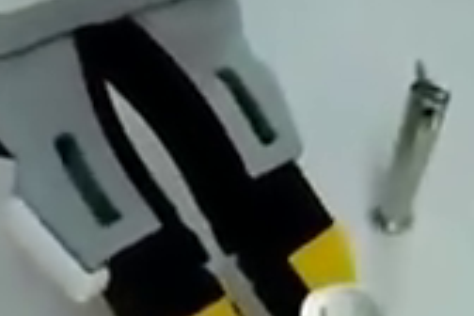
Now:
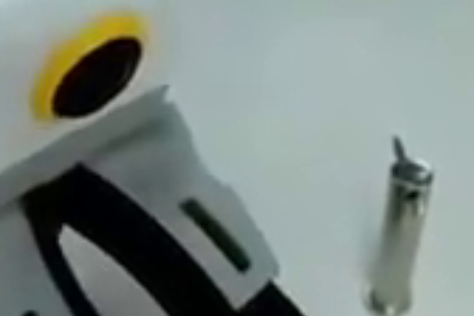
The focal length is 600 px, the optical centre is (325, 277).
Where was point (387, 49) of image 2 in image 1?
out of view
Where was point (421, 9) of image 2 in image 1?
out of view
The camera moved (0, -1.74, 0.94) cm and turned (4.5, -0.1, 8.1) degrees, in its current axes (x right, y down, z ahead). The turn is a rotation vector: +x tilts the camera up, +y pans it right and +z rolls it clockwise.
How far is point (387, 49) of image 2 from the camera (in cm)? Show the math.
Same point in image 1: out of view, so can't triangulate
Depth by eye ≈ 36.5 cm
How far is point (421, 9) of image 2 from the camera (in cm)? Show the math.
Same point in image 1: out of view, so can't triangulate
Depth by eye ≈ 41.3 cm
